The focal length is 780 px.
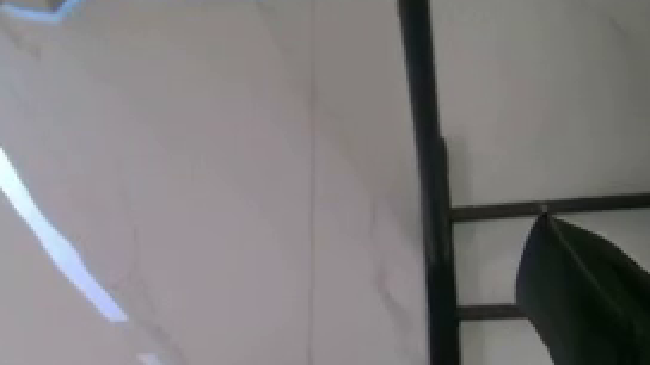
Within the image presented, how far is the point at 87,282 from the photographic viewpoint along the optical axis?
1.111 metres

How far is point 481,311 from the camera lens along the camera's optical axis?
100.9 cm

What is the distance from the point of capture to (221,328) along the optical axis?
1047 mm

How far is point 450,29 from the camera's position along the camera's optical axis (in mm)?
1247

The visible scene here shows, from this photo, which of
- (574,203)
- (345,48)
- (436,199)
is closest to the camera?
(436,199)

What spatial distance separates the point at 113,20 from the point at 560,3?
73.3 cm

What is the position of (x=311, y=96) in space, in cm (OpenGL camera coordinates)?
(-2.6, 13.1, -124.3)

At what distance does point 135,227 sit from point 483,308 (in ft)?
1.668

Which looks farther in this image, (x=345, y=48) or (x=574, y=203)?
(x=345, y=48)

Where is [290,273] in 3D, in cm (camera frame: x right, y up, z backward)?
(-5.0, -12.6, -108.0)

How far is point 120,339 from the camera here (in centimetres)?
105.4

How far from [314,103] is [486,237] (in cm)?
33.9

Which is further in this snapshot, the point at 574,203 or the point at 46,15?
the point at 46,15

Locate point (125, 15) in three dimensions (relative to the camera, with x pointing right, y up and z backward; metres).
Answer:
(-0.362, 0.304, -1.402)

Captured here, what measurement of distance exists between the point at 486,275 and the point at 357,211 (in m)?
0.193

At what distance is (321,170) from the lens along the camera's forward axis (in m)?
1.164

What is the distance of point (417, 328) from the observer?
101.3 centimetres

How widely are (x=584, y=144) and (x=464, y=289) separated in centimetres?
26.2

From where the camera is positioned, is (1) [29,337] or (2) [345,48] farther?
(2) [345,48]

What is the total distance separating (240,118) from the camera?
1.240m

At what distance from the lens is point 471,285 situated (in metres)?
1.034

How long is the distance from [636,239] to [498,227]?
157 mm

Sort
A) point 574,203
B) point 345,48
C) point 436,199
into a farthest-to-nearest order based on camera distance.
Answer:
point 345,48 → point 574,203 → point 436,199
